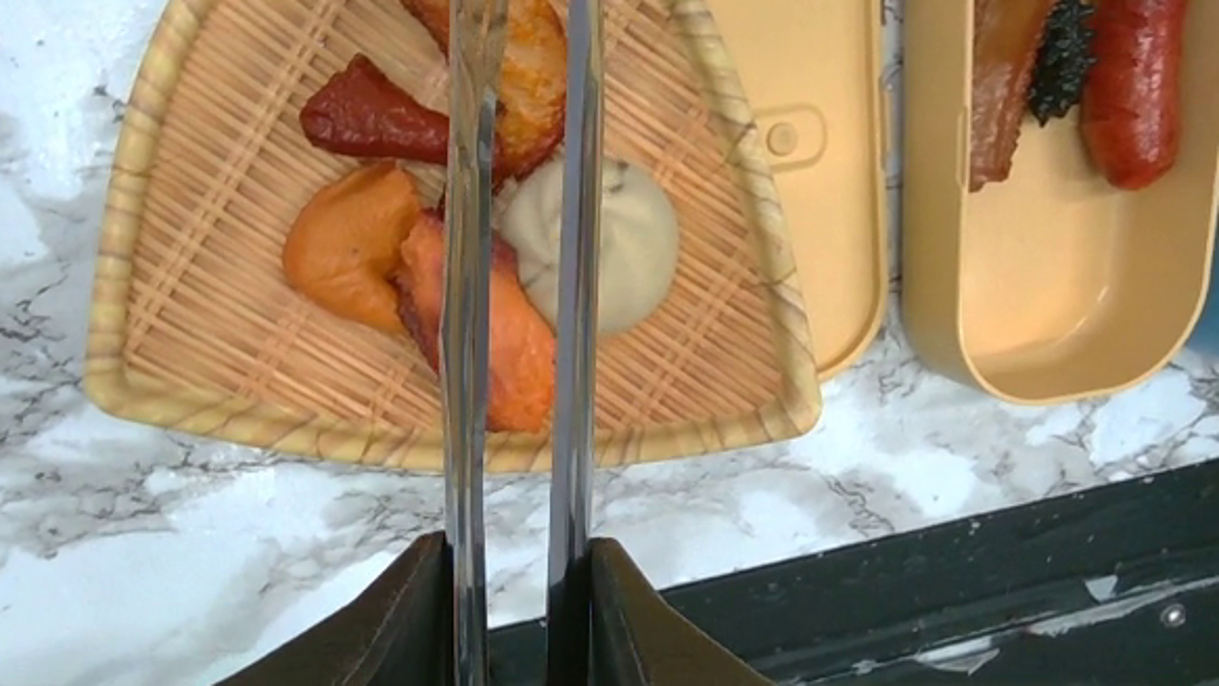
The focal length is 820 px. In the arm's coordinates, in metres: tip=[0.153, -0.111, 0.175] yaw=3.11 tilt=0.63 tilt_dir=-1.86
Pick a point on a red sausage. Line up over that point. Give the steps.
Red sausage: at (1128, 113)
Where the gripper would land: (519, 553)
Gap right in the image ≈ 0.239 m
Gap up in the image ≈ 0.097 m
Image right, in the arm's axes = (cos(yaw), sin(yaw)) = (cos(3.11), sin(3.11)) = (-1.000, 0.032)
Image up, in the arm's axes = (-sin(yaw), cos(yaw)) = (-0.032, -1.000)
Move = gap right × image right + gap up × image up = 0.239 × (-1.000, 0.032) + 0.097 × (-0.032, -1.000) = (-0.242, -0.089) m
Goal = tip + move = (0.153, -0.111) + (-0.242, -0.089) = (-0.089, -0.200) m
Distance to move = √((-0.242)² + (-0.089)²) = 0.258 m
Lined up before the move (within 0.02 m)? 0.258 ≥ 0.02, so no
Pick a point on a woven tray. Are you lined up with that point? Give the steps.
Woven tray: at (208, 346)
Where the gripper would land: (519, 553)
Gap right in the image ≈ -0.082 m
Gap up in the image ≈ 0.020 m
Image right, in the arm's axes = (cos(yaw), sin(yaw)) = (cos(3.11), sin(3.11)) = (-1.000, 0.032)
Image up, in the arm's axes = (-sin(yaw), cos(yaw)) = (-0.032, -1.000)
Move = gap right × image right + gap up × image up = -0.082 × (-1.000, 0.032) + 0.020 × (-0.032, -1.000) = (0.081, -0.023) m
Goal = tip + move = (0.153, -0.111) + (0.081, -0.023) = (0.234, -0.134) m
Distance to move = √(0.081² + (-0.023)²) = 0.084 m
Lined up (within 0.02 m)? 0.084 ≥ 0.02, so no
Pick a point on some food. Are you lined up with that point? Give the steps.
Food: at (640, 231)
Where the gripper would land: (519, 553)
Gap right in the image ≈ 0.054 m
Gap up in the image ≈ 0.056 m
Image right, in the arm's axes = (cos(yaw), sin(yaw)) = (cos(3.11), sin(3.11)) = (-1.000, 0.032)
Image up, in the arm's axes = (-sin(yaw), cos(yaw)) = (-0.032, -1.000)
Move = gap right × image right + gap up × image up = 0.054 × (-1.000, 0.032) + 0.056 × (-0.032, -1.000) = (-0.056, -0.054) m
Goal = tip + move = (0.153, -0.111) + (-0.056, -0.054) = (0.097, -0.165) m
Distance to move = √((-0.056)² + (-0.054)²) = 0.078 m
Lined up (within 0.02 m)? 0.078 ≥ 0.02, so no
